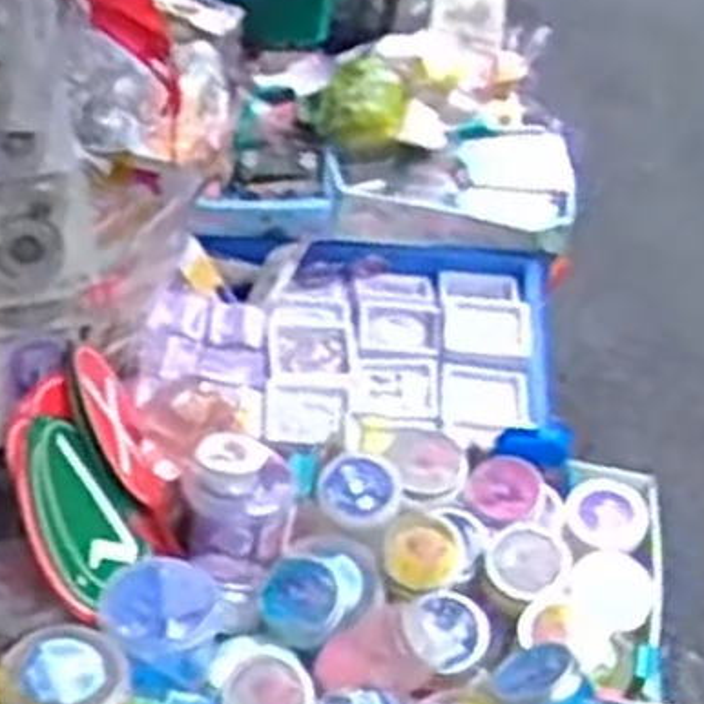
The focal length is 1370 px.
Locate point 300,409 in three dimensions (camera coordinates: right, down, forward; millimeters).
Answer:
(-53, 58, 1382)

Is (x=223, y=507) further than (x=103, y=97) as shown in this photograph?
No

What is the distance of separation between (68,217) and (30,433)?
0.174 metres

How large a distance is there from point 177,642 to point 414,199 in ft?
2.470

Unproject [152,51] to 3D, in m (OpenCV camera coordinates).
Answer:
(-0.159, -0.236, 1.097)

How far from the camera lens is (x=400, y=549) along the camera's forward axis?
1.153 metres

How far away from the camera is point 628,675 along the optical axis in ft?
3.736

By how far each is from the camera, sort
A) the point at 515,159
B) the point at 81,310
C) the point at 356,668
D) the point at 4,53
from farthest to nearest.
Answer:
the point at 515,159 > the point at 81,310 > the point at 356,668 > the point at 4,53

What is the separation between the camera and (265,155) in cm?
164.7

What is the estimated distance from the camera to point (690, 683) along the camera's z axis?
1084mm

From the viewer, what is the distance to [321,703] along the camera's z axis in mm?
1035

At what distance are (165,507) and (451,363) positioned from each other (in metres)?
0.403

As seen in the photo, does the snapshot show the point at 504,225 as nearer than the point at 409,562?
No

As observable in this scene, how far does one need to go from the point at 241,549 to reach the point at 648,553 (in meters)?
0.363

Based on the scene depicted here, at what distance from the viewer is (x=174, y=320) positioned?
1.454m

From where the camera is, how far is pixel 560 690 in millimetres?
1032

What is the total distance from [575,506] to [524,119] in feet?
2.236

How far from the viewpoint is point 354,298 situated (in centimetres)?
157.2

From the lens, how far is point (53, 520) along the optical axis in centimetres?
104.9

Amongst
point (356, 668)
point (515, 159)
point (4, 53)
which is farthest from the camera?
point (515, 159)

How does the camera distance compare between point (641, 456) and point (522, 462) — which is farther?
point (641, 456)

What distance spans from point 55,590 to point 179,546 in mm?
218

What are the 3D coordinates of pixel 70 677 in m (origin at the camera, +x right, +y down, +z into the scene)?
(-0.208, 0.240, 0.986)
